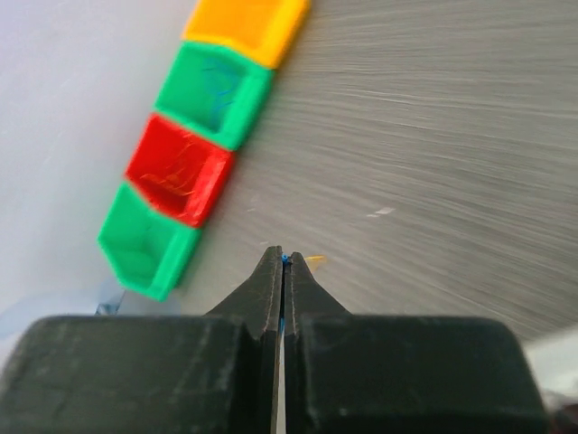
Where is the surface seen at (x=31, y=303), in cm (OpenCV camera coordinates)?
(-46.5, 15.6, 62.8)

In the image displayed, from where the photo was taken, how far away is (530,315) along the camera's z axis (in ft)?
0.829

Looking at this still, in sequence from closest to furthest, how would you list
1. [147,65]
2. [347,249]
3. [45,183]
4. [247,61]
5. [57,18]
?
[347,249], [247,61], [57,18], [45,183], [147,65]

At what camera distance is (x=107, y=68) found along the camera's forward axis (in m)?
0.581

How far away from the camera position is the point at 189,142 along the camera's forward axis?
607 millimetres

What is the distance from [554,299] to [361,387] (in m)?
0.284

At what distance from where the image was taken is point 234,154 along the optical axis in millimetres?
497

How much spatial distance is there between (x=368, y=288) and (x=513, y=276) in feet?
0.399

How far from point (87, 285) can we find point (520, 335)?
2.327 feet

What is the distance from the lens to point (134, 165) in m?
0.574

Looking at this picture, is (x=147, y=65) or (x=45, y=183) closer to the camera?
(x=45, y=183)

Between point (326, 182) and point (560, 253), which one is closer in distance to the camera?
point (560, 253)

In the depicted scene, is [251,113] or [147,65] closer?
[251,113]

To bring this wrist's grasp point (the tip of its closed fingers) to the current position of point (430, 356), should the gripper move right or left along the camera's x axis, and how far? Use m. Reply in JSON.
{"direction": "right", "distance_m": 0.016}

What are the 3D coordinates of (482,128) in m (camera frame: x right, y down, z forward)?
(0.167, -0.076, 0.305)

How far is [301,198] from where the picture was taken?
42.3cm

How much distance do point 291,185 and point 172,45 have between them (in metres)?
0.394

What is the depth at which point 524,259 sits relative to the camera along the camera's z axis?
0.263m

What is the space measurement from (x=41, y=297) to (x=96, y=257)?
0.367ft

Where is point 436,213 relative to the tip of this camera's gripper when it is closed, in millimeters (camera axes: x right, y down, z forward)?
(133, -20, 164)

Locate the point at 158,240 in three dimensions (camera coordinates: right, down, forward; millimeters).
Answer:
(-228, 40, 611)

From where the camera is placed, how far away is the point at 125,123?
2.057 ft

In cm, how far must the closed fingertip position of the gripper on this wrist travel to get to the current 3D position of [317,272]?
24.0

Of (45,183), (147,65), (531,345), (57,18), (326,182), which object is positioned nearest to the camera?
(531,345)

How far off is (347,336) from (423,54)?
1.293ft

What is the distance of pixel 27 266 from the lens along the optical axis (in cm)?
60.4

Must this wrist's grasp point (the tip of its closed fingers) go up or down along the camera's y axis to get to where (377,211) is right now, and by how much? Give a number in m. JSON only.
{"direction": "up", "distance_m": 0.023}
